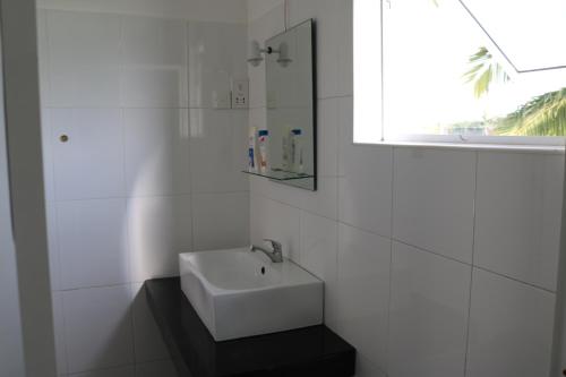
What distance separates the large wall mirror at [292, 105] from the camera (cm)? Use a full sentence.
Looking through the camera, the large wall mirror at [292, 105] is about 336.9 cm away.
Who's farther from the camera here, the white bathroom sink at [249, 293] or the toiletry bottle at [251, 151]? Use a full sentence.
Seen from the camera, of the white bathroom sink at [249, 293] and the toiletry bottle at [251, 151] the further one is the toiletry bottle.
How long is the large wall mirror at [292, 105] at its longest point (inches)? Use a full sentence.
Measured along its longest side, the large wall mirror at [292, 105] is about 25.3 in.
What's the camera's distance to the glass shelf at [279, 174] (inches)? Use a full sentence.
From the viewpoint of this photo, the glass shelf at [279, 174] is 135.6 in away.
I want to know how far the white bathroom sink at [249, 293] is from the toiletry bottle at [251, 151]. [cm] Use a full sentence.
The actual distance between the white bathroom sink at [249, 293] and the toiletry bottle at [251, 151] is close to 80.7 cm.
